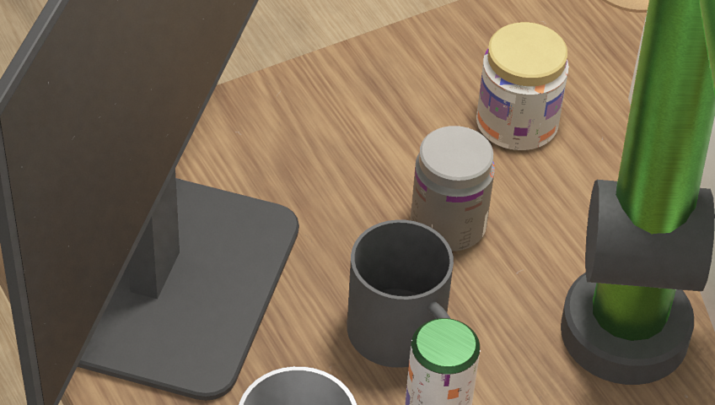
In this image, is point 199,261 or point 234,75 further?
point 234,75

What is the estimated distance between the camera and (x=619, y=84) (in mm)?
1794

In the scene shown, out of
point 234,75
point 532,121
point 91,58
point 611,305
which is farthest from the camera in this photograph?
point 234,75

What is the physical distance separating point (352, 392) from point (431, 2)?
1.394 m

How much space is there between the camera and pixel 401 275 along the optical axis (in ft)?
5.242

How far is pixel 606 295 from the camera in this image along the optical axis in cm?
152.5

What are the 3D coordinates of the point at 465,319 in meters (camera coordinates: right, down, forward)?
(0.093, 0.101, 1.599)

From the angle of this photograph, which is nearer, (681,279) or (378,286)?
(681,279)

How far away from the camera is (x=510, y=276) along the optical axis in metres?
1.632

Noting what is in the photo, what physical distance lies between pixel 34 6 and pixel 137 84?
1.522 metres

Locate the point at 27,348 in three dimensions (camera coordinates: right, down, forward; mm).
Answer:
(-223, 99, 1248)

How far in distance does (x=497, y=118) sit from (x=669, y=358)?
29.4 centimetres

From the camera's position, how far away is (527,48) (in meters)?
1.678

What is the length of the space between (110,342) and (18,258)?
1.244 feet

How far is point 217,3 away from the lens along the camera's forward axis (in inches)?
59.15

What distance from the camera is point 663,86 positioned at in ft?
4.499

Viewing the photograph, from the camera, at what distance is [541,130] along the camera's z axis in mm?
1710

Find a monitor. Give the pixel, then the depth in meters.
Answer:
(114, 184), 1.347 meters
